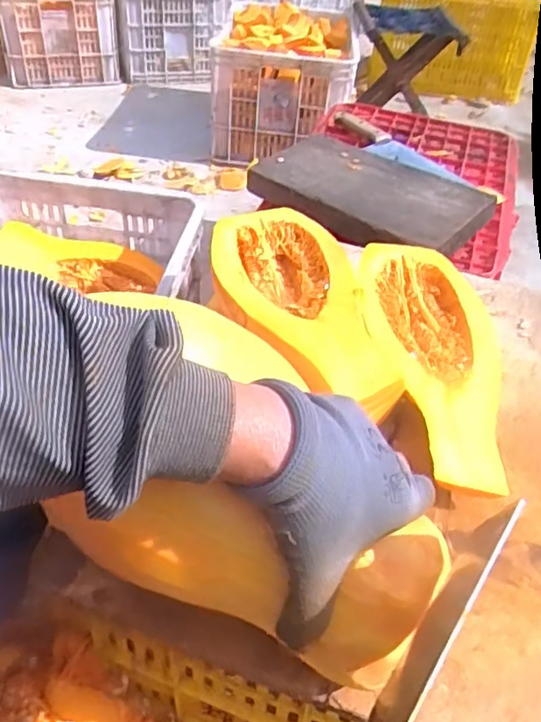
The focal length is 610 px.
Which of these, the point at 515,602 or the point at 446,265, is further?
the point at 446,265

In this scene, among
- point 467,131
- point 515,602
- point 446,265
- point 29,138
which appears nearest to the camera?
point 515,602

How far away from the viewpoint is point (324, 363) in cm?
50.5

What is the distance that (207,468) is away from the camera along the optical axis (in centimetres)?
26.0

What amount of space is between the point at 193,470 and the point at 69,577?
21.1 centimetres

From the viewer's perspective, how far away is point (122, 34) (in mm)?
2087

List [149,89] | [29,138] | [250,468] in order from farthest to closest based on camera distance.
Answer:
[149,89]
[29,138]
[250,468]

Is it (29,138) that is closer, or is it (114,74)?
(29,138)

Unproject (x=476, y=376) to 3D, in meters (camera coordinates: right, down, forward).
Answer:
(0.184, 0.014, 0.544)

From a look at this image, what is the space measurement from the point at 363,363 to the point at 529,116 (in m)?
2.197

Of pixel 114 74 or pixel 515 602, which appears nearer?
pixel 515 602

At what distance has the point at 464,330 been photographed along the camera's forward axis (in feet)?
1.915

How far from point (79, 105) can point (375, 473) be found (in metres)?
2.043

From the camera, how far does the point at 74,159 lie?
171.8 cm

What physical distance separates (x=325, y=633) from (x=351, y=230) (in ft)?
1.967

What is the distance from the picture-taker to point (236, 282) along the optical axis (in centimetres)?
56.6

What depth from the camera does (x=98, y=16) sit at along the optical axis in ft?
6.749

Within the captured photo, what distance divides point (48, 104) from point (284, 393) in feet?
6.737

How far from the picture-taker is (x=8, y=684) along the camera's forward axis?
445 mm

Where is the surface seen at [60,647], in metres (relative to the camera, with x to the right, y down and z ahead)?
(-0.161, 0.219, 0.464)

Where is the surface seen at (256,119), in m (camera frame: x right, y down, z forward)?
(-0.039, -0.657, 1.655)

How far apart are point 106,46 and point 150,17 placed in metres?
0.181

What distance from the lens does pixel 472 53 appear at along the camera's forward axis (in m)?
2.482
